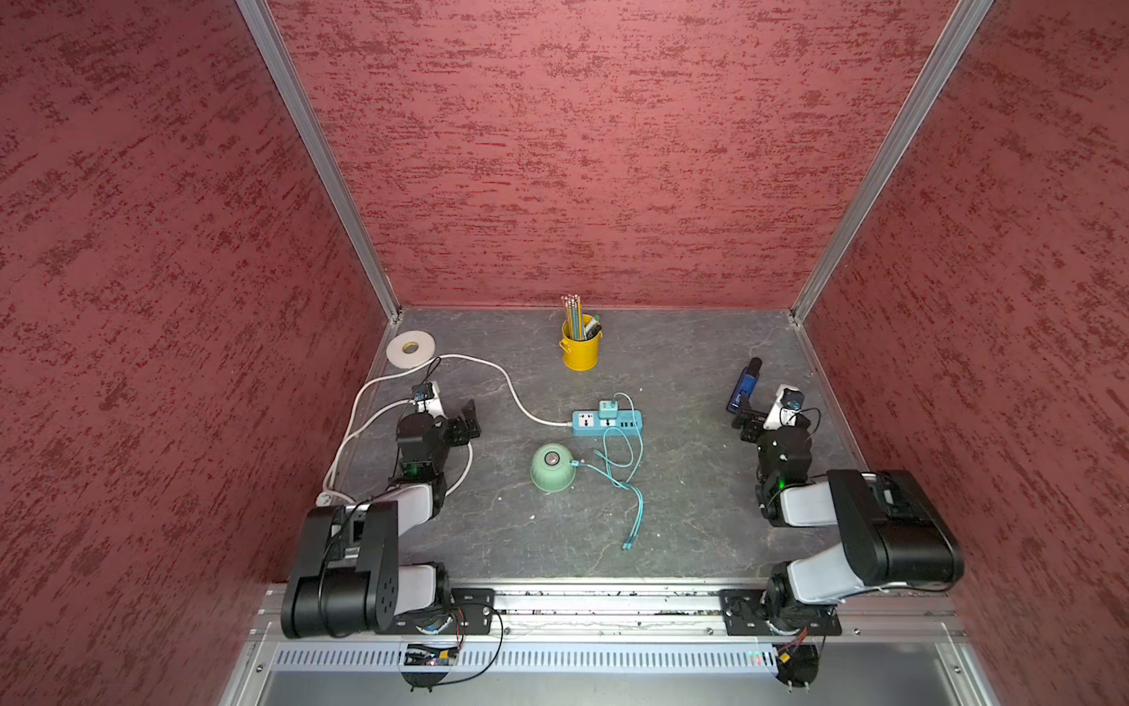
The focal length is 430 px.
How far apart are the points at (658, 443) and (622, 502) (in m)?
0.168
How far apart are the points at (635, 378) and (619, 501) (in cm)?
31.9
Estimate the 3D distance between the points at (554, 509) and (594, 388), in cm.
31.4
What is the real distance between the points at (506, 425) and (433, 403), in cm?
23.5
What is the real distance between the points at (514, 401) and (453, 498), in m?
0.255
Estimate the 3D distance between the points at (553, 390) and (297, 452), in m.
0.547
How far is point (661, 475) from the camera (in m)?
0.920
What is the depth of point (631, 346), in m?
1.151
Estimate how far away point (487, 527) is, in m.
0.850
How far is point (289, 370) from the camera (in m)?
0.826
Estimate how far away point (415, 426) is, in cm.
70.5
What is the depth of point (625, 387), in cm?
106.5
